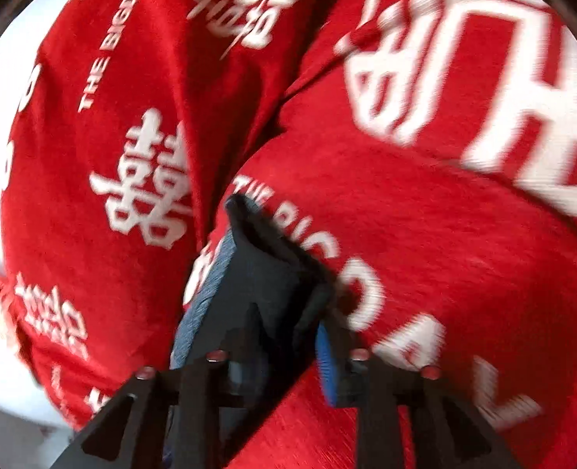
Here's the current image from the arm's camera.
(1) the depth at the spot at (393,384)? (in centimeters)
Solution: 6.0
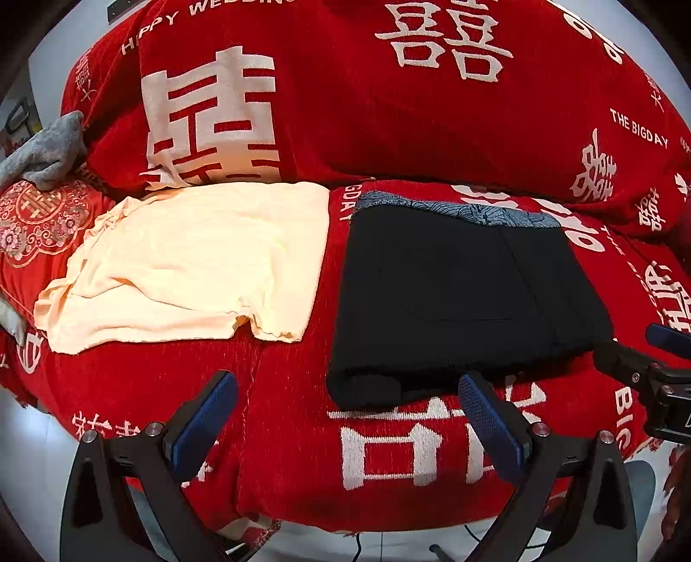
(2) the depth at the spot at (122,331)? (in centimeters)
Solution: 24.7
